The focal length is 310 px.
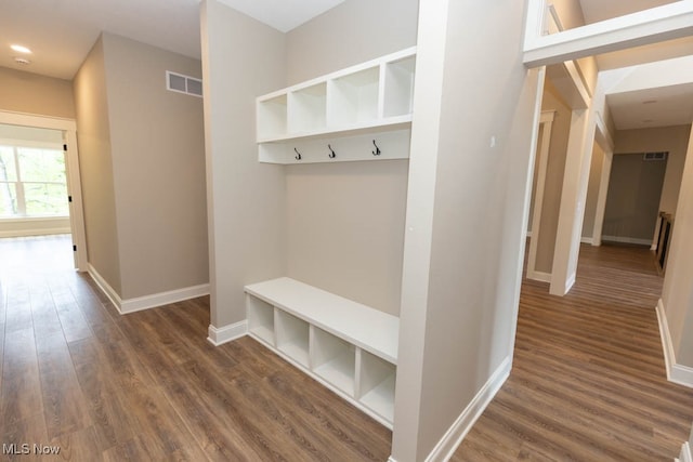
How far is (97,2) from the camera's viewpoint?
2.43 metres

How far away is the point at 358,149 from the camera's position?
2273mm

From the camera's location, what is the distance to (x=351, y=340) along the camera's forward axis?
1.91 metres

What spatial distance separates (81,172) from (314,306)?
160 inches

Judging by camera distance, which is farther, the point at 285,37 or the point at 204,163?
the point at 204,163

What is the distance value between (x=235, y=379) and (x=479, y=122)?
222 cm

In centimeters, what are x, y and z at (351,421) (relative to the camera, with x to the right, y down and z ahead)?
(3, 112, 182)

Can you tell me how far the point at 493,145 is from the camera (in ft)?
5.28

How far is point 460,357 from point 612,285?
4.42m

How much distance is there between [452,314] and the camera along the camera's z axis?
1.48 meters

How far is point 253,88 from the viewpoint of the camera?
2639 millimetres

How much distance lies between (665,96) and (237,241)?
21.8 ft

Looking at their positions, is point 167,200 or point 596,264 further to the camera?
point 596,264

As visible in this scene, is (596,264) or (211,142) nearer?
(211,142)

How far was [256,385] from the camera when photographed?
6.93 feet

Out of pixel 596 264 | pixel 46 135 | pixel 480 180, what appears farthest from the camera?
pixel 46 135

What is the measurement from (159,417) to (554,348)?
3046mm

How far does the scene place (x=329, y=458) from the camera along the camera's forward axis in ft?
5.14

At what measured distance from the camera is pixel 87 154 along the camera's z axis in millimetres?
3855

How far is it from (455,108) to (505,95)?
60 cm

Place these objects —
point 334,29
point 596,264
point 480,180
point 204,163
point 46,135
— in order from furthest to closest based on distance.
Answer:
point 46,135
point 596,264
point 204,163
point 334,29
point 480,180

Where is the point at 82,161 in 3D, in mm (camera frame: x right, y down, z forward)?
(-3487, -917, 4086)

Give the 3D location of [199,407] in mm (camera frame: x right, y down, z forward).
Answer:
(-899, 1081, 1893)
